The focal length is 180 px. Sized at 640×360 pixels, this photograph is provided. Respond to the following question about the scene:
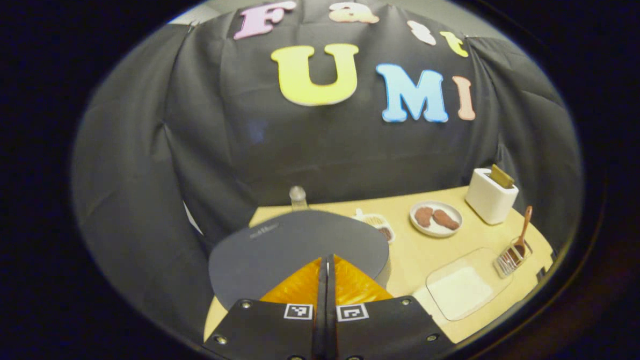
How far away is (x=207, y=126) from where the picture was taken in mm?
566

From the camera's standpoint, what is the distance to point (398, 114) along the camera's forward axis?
61.1 cm

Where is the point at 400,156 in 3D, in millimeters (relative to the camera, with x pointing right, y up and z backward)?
(349, 117, -678)

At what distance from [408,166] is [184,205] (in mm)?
1039

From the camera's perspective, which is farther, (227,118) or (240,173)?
(240,173)

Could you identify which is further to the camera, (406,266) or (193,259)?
(193,259)

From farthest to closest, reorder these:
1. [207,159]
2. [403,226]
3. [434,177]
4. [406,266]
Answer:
[434,177] → [207,159] → [403,226] → [406,266]

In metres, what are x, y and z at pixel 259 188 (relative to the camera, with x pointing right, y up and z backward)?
(-0.258, -0.039, -0.693)

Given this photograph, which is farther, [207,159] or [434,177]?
[434,177]

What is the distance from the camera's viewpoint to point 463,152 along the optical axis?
2.293 ft

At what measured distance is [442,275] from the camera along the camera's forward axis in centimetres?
29.7

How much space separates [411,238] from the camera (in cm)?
46.9

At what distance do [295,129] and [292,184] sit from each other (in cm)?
24.8

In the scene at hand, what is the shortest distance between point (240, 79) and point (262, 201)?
598mm

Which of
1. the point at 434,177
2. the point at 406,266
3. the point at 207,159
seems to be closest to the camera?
the point at 406,266

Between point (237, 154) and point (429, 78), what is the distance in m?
0.939

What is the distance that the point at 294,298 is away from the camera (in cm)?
7.8

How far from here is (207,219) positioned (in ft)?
2.322

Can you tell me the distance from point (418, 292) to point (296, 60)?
0.931 m

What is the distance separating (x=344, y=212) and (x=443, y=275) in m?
0.464

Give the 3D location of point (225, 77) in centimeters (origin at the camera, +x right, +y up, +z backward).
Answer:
(-39.3, 47.5, -50.3)

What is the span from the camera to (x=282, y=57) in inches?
19.77

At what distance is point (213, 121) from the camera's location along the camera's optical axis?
0.566 meters
